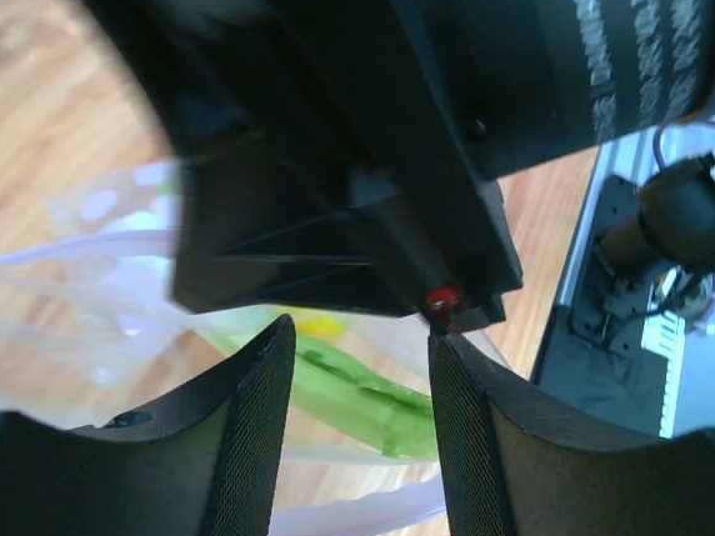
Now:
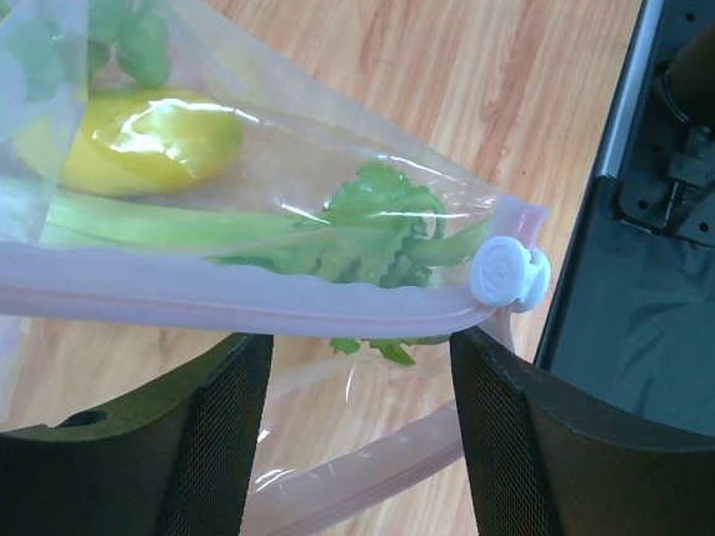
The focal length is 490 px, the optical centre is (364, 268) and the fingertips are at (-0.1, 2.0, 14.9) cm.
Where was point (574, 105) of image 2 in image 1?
[543, 254]
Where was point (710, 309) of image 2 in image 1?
[631, 402]
